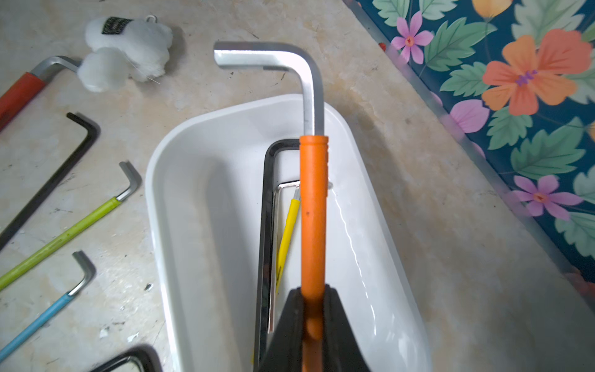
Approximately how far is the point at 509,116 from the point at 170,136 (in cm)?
34.1

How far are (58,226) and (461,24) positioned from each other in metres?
0.453

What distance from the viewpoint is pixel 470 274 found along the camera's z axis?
229 millimetres

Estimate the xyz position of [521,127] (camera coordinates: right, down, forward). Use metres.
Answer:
(0.238, -0.056, 0.227)

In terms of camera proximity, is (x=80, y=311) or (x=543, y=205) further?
(x=543, y=205)

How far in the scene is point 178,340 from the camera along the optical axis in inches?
5.36

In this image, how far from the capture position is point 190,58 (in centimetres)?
25.2

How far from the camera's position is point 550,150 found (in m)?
0.219

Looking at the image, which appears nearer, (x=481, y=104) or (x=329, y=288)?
(x=329, y=288)

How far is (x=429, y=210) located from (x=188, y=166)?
0.260 metres

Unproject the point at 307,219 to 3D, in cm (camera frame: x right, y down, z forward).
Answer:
(0.2, 1.3, 7.8)

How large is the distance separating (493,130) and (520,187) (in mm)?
72

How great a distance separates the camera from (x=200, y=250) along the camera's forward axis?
0.630ft

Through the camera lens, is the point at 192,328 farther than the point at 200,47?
No

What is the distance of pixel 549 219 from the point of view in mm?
239

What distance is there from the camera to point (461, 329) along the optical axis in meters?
0.215

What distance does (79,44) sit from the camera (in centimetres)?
24.2
